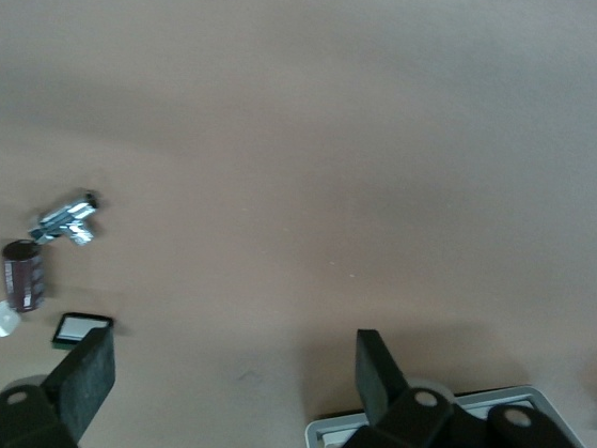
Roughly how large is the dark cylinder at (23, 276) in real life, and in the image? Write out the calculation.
True span ≈ 6.6 cm
Endpoints: (20, 239), (27, 312)
Span in the image = √((27 - 20)² + (312 - 239)²) = 73 px
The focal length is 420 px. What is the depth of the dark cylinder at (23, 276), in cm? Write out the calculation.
Distance from the camera = focal length · true span / span in the image = 420 · 6.6 / 73 = 38.0 cm
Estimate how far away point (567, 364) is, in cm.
47.8
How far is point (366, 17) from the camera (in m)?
0.290
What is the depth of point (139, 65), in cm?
29.9
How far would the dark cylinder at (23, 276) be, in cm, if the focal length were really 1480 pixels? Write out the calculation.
Distance from the camera = focal length · true span / span in the image = 1480 · 6.6 / 73 = 133.8 cm
